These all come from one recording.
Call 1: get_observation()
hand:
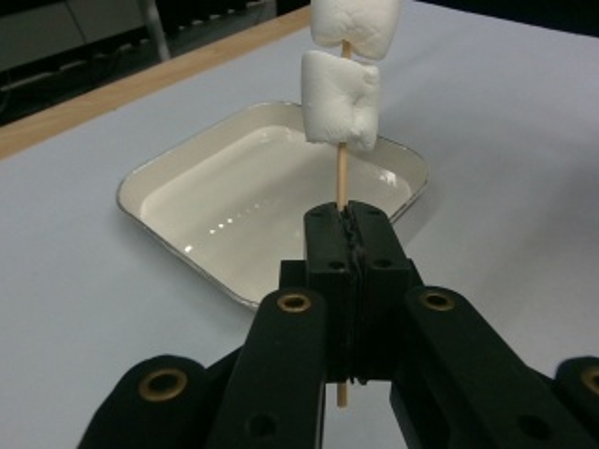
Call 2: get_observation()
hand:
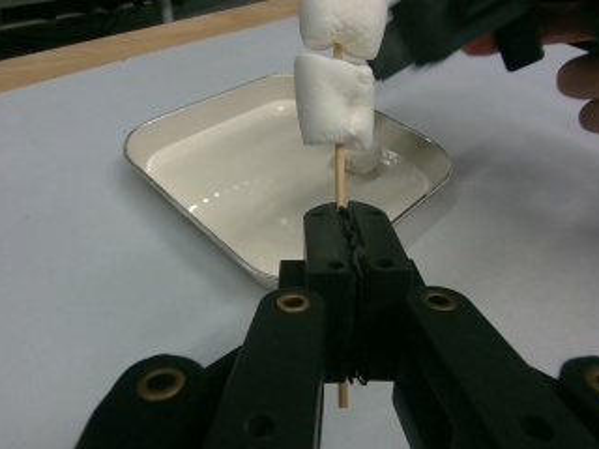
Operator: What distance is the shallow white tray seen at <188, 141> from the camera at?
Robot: roughly 25.9 cm
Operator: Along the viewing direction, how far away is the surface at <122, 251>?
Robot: roughly 19.8 cm
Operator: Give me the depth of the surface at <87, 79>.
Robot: roughly 30.6 cm
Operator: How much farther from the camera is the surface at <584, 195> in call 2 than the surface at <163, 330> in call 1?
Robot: 6.6 cm
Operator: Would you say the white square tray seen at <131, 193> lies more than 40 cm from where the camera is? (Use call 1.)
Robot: nope
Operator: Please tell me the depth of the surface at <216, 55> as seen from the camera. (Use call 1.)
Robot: roughly 47.8 cm
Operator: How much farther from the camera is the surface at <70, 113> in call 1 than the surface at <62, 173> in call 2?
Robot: 16.0 cm
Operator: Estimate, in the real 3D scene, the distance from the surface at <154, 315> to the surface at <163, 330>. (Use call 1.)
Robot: roughly 1.1 cm
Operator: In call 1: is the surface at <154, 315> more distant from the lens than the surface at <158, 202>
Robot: nope
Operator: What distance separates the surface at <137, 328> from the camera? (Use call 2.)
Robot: roughly 17.1 cm
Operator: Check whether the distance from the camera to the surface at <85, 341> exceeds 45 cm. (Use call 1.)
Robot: nope
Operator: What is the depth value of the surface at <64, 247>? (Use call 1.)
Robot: roughly 23.8 cm
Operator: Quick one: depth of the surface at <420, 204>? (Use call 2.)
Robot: roughly 22.5 cm
